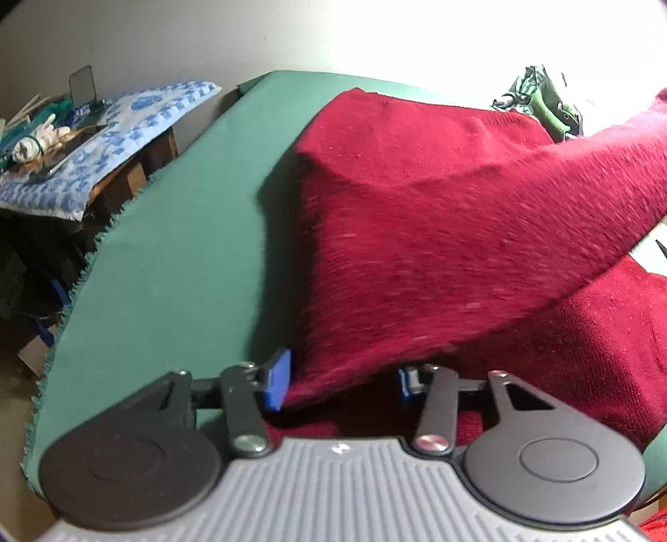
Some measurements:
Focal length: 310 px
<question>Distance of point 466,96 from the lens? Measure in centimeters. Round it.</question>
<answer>62 centimeters.</answer>
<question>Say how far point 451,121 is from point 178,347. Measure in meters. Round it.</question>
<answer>0.50 meters.</answer>
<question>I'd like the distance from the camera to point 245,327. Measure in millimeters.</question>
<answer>184 millimeters.</answer>
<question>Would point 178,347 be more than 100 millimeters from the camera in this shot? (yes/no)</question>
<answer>Yes.</answer>
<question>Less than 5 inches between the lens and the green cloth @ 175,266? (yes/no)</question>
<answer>No.</answer>
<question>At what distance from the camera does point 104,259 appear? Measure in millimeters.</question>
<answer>203 millimeters.</answer>
